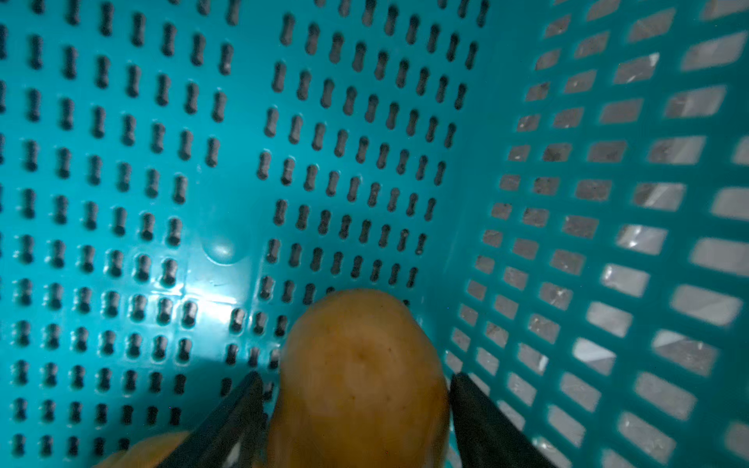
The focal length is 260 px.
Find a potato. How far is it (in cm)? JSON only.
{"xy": [362, 408], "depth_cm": 7.3}
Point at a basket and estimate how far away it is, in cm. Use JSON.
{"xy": [492, 160], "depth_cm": 11.0}
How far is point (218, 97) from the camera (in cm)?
9.2
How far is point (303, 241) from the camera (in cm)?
10.5
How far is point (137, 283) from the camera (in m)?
0.097
